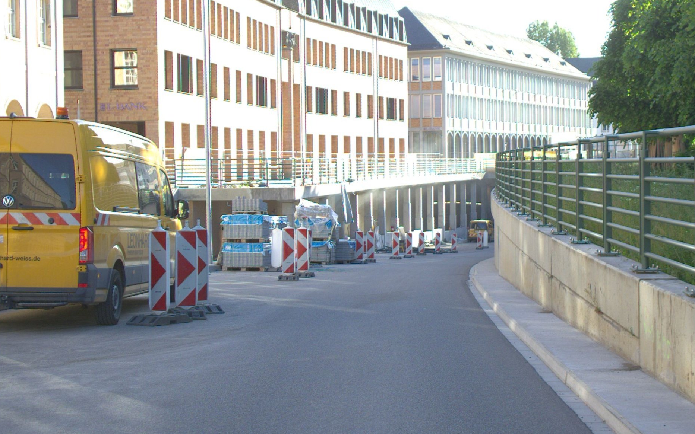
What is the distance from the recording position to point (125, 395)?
10000mm

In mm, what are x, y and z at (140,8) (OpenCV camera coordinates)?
(-10879, -10903, 67095)

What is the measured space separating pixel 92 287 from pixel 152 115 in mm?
52610

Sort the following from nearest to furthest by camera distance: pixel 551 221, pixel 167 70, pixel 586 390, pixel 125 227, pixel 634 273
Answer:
pixel 586 390 → pixel 634 273 → pixel 125 227 → pixel 551 221 → pixel 167 70

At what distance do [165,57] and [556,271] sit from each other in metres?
51.5

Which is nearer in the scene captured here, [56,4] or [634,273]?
[634,273]

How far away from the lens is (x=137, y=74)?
72.5 m

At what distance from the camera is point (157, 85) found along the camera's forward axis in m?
66.5

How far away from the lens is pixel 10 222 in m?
14.8

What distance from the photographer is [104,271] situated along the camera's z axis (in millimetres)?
15654

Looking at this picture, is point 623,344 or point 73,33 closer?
point 623,344

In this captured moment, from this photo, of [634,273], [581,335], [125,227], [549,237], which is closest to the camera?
[634,273]

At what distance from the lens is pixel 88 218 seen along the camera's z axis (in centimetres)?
1477

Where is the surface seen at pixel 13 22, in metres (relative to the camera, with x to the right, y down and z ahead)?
(-12.65, -7.31, 48.33)

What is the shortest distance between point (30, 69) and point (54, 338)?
38035 mm

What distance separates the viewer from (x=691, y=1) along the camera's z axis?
33168 mm

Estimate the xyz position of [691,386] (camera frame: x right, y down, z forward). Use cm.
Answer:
(245, 120, 911)

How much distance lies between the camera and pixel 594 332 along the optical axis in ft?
44.6

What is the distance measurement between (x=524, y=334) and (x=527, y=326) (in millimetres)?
139

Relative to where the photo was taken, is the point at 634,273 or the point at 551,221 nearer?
the point at 634,273

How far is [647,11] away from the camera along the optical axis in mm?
47002

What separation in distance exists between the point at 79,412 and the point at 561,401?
3597mm

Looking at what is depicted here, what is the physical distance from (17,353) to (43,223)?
248cm
